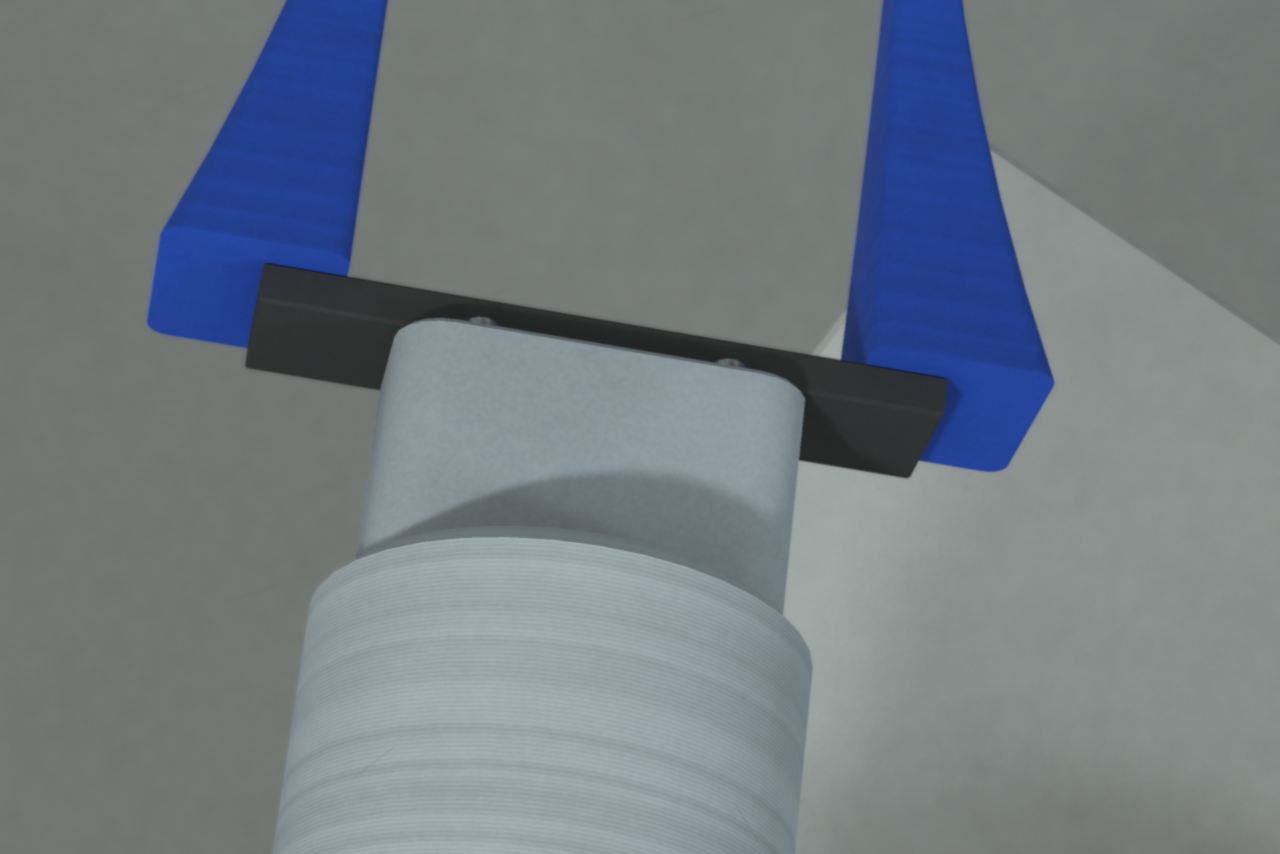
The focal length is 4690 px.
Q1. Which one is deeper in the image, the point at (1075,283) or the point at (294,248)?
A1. The point at (1075,283).

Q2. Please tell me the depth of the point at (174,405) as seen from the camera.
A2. Roughly 1949 mm.

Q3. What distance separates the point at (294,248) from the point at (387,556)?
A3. Roughly 48 mm.

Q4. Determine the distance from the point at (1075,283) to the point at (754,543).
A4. Roughly 436 mm.

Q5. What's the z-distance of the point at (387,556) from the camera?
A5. Roughly 604 mm.

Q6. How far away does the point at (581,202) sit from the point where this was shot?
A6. Roughly 1965 mm.

